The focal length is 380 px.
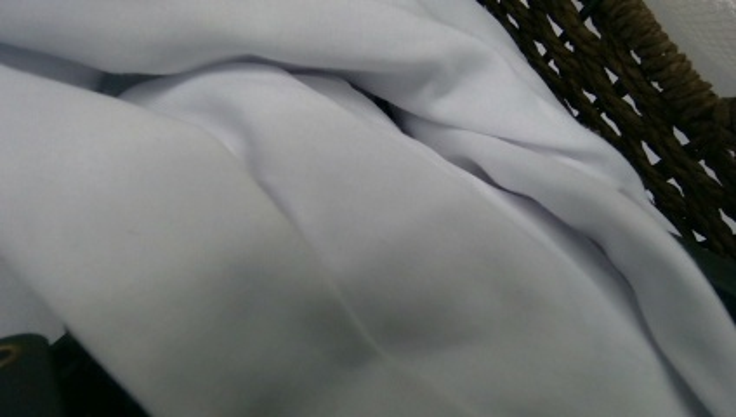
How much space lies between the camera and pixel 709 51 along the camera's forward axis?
0.181 metres
